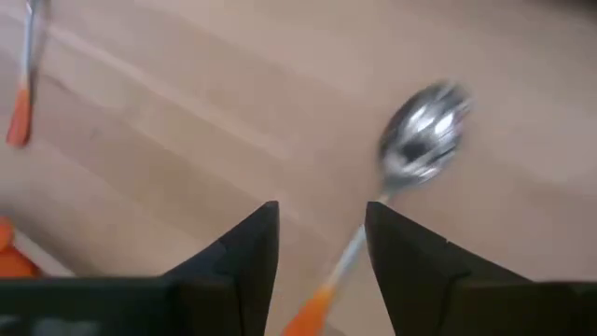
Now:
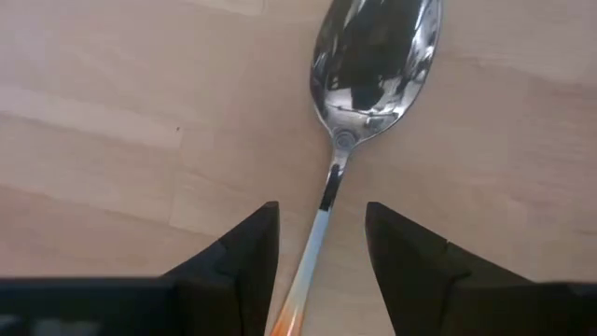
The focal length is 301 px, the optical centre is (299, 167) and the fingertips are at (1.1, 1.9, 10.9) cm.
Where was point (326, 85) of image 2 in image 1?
[388, 149]
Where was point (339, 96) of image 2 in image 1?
[393, 157]
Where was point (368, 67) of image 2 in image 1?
[416, 143]
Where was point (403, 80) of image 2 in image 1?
[437, 155]
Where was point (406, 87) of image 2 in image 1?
[438, 159]
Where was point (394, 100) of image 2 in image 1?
[429, 165]
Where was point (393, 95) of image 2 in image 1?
[429, 162]
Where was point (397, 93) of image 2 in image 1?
[432, 162]
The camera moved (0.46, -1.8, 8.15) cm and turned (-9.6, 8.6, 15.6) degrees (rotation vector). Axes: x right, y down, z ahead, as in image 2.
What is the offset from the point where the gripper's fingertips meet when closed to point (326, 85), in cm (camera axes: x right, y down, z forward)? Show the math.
Same point in image 1: (388, 149)
Lens distortion: small
Without the rotation = (388, 149) rotated by (9.6, -8.6, -15.6) degrees = (328, 82)
Shift in y = 82 - 85 = -3 px, too small to triangulate
Depth by eye ≈ 11.7 cm
Right of the camera = (x - centre x) · depth / focal length = (326 - 299) · 11.7 / 301 = 1.0 cm
Down from the camera = (y - centre y) · depth / focal length = (85 - 167) · 11.7 / 301 = -3.2 cm
From the fingertips = (right, down, depth) - fingertips = (1.0, -3.2, 11.7) - (1.1, 1.9, 10.9) = (-0.1, -5.1, 0.8) cm
Between the fingers? no
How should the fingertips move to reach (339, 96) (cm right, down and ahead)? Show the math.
Same point in image 1: (393, 157)
Lens distortion: small, but the parallax is too slight for a reliable depth
Depth by eye ≈ 11.7 cm
Right of the camera = (x - centre x) · depth / focal length = (339 - 299) · 11.7 / 301 = 1.6 cm
Down from the camera = (y - centre y) · depth / focal length = (96 - 167) · 11.7 / 301 = -2.8 cm
From the fingertips = (right, down, depth) - fingertips = (1.6, -2.8, 11.7) - (1.1, 1.9, 10.9) = (0.5, -4.7, 0.8) cm
Between the fingers? no
